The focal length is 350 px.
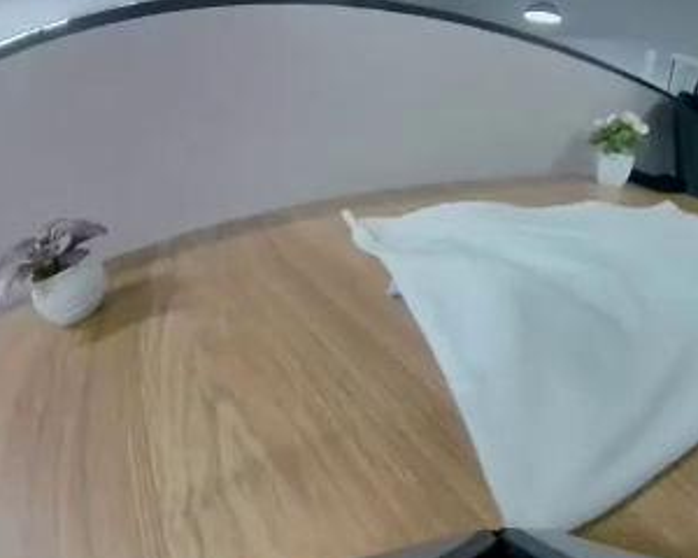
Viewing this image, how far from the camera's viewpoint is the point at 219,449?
0.471 ft

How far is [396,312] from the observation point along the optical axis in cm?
21.7

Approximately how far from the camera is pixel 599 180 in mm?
584

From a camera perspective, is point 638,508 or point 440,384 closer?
point 638,508

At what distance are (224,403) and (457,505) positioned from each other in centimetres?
11.9

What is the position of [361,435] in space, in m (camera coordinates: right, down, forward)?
(0.002, 0.063, 0.137)

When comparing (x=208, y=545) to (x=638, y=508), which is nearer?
(x=638, y=508)

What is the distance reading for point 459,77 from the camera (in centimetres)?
48.6

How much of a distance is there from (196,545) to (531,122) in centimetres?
69.5

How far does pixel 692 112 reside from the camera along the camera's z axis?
0.61 meters

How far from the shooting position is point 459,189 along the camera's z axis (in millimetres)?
502

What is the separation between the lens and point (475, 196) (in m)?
0.47

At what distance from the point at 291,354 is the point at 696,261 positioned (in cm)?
34.8

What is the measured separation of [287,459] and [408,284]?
12.5 cm

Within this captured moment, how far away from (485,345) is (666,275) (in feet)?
0.61

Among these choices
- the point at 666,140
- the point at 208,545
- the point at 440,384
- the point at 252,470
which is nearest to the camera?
the point at 208,545

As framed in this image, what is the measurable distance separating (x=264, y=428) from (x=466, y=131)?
1.710 feet

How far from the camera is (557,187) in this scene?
531 mm

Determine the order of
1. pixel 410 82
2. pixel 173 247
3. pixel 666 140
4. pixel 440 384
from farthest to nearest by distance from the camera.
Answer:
pixel 666 140, pixel 410 82, pixel 173 247, pixel 440 384

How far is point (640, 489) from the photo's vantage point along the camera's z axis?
0.08m

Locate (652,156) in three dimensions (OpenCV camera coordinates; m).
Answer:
(0.796, -0.403, 0.746)

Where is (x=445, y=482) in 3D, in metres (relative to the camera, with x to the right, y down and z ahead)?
(0.031, 0.073, 0.109)

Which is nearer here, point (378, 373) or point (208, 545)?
point (208, 545)
